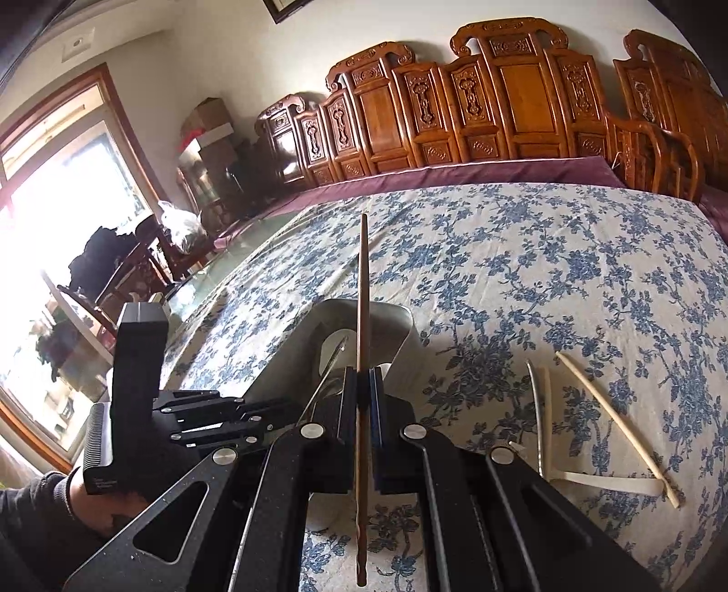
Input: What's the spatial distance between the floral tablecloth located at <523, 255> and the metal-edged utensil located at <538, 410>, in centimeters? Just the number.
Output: 21.4
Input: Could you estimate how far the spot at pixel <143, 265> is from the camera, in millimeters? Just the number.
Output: 999
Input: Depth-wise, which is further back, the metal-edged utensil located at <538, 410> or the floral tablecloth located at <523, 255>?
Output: floral tablecloth
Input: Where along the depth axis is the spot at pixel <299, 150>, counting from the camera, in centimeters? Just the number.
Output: 151.0
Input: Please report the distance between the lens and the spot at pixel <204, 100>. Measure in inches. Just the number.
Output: 56.6
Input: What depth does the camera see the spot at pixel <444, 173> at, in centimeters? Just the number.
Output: 97.3
